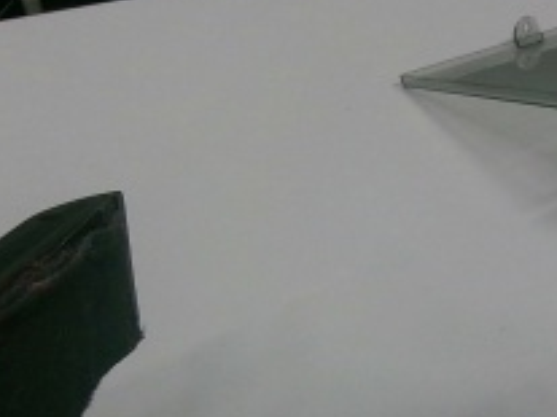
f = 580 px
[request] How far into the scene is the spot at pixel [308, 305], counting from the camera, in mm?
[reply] 167 millimetres or so.
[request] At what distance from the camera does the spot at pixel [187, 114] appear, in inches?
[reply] Its depth is about 10.2 inches.
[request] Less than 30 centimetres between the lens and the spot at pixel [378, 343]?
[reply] Yes
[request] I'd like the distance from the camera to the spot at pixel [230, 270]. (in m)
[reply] That's 0.181 metres.
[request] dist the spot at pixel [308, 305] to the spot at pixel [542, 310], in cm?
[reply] Just about 6.6 centimetres.
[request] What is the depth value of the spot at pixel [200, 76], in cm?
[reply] The spot at pixel [200, 76] sits about 28.7 centimetres away.
